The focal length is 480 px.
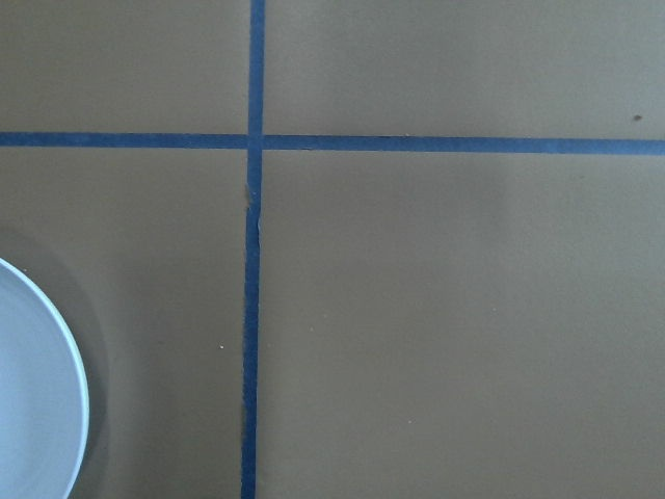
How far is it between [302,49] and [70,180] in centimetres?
18.4

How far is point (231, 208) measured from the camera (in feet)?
1.080

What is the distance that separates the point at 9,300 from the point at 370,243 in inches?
9.70

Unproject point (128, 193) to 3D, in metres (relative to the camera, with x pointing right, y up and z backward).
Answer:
(-0.141, 0.037, -0.331)

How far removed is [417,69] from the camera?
0.326m

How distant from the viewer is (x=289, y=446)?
328 millimetres

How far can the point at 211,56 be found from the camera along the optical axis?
33.0 centimetres

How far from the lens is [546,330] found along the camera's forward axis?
1.064ft

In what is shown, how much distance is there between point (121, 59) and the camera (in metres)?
0.331

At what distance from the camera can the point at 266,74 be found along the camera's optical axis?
1.079ft

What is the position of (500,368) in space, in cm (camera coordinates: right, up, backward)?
(11.3, -8.2, -32.5)

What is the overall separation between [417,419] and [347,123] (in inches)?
8.15

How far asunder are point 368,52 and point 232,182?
0.128 meters

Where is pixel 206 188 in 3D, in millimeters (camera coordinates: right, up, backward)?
(-87, 41, -330)

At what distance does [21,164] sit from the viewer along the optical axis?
0.332 m

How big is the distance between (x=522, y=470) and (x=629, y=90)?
0.266 meters

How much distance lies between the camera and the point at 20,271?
12.08 inches

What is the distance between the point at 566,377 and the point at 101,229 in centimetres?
33.3
